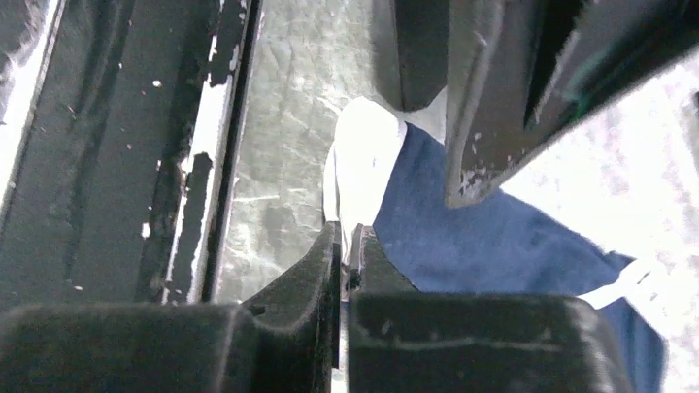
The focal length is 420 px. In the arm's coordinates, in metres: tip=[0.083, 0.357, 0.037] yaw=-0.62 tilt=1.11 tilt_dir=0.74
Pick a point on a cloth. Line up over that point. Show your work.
Cloth: at (490, 247)
Where the gripper would land: (330, 241)
Error right in the picture ≈ 0.079 m
Error up in the picture ≈ -0.002 m
Picture right, in the arm's axes = (cos(yaw), sin(yaw)) = (cos(-0.62), sin(-0.62)) = (0.814, -0.581)
Picture up, in the arm's axes = (-sin(yaw), cos(yaw)) = (0.581, 0.814)
Move = error right × picture right + error up × picture up = 0.079 × (0.814, -0.581) + (-0.002) × (0.581, 0.814) = (0.063, -0.048) m
New position = tip + move = (0.083, 0.357) + (0.063, -0.048) = (0.146, 0.309) m
Distance to move = √(0.063² + (-0.048)²) = 0.079 m
Lined up before moving (within 0.02 m)? 0.079 ≥ 0.02, so no
